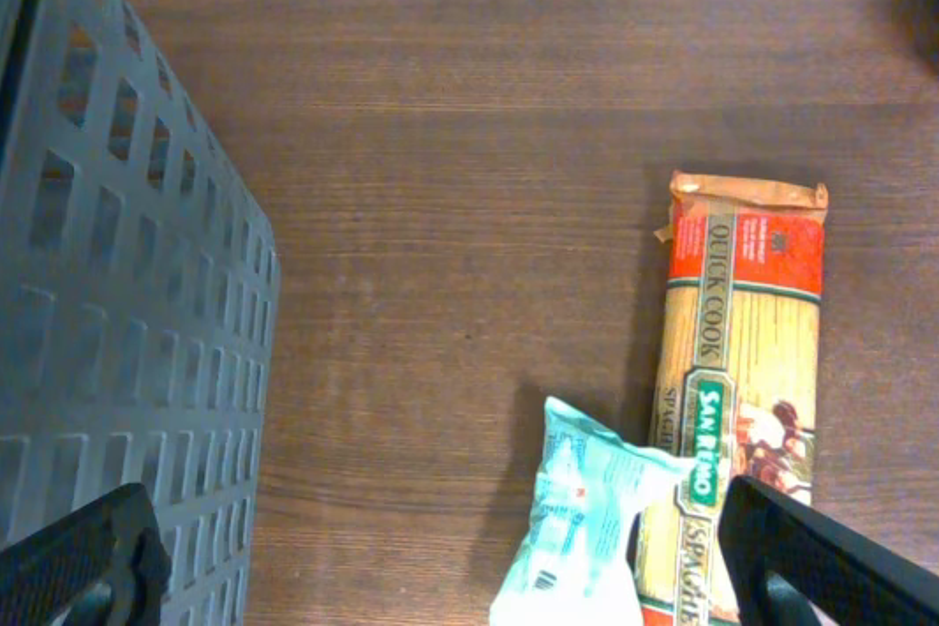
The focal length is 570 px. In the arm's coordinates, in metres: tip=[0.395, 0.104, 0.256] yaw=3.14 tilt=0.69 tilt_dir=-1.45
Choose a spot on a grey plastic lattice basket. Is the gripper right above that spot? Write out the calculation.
Grey plastic lattice basket: pixel (101, 380)
Going straight down, the gripper lands at: (485, 463)
Gap right in the picture: about -0.109 m
Gap up in the picture: about 0.030 m
Picture right, in the arm's axes = (cos(yaw), sin(yaw)) = (cos(3.14), sin(3.14)) = (-1.000, 0.002)
Picture up, in the arm's axes = (-sin(yaw), cos(yaw)) = (-0.002, -1.000)
Move = gap right * picture right + gap up * picture up = -0.109 * (-1.000, 0.002) + 0.030 * (-0.002, -1.000) = (0.109, -0.030) m
Target = tip + move = (0.395, 0.104) + (0.109, -0.030) = (0.504, 0.074) m
Length of the move = sqrt(0.109^2 + (-0.030)^2) = 0.113 m
Lined up (within 0.02 m)? 0.113 >= 0.02, so no
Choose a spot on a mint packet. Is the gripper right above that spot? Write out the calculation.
Mint packet: pixel (603, 478)
Going straight down, the gripper lands at: (485, 463)
Gap right in the picture: about 0.065 m
Gap up in the picture: about -0.006 m
Picture right, in the arm's axes = (cos(yaw), sin(yaw)) = (cos(3.14), sin(3.14)) = (-1.000, 0.002)
Picture up, in the arm's axes = (-sin(yaw), cos(yaw)) = (-0.002, -1.000)
Move = gap right * picture right + gap up * picture up = 0.065 * (-1.000, 0.002) + (-0.006) * (-0.002, -1.000) = (-0.065, 0.006) m
Target = tip + move = (0.395, 0.104) + (-0.065, 0.006) = (0.330, 0.110) m
Length of the move = sqrt((-0.065)^2 + 0.006^2) = 0.065 m
Lined up (within 0.02 m)? 0.065 >= 0.02, so no
